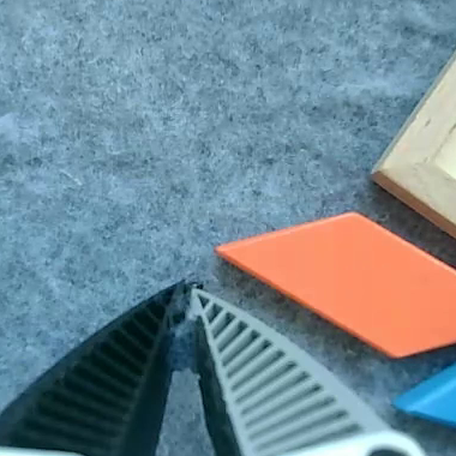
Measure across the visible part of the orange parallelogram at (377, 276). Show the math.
Physical span ~ 2.4 cm
Edge pixels: (346, 331), (400, 238)
Span in the image = sqrt((400 - 346)**2 + (331 - 238)**2) = 108 px
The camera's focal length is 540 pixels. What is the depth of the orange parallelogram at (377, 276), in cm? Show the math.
Depth = focal length * physical span / span in the image = 540 * 2.4 / 108 = 12.0 cm
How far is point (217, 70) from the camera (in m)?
0.136
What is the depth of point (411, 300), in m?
0.124
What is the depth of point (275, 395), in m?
0.090
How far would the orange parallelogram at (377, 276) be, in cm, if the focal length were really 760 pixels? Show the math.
Depth = focal length * physical span / span in the image = 760 * 2.4 / 108 = 16.9 cm
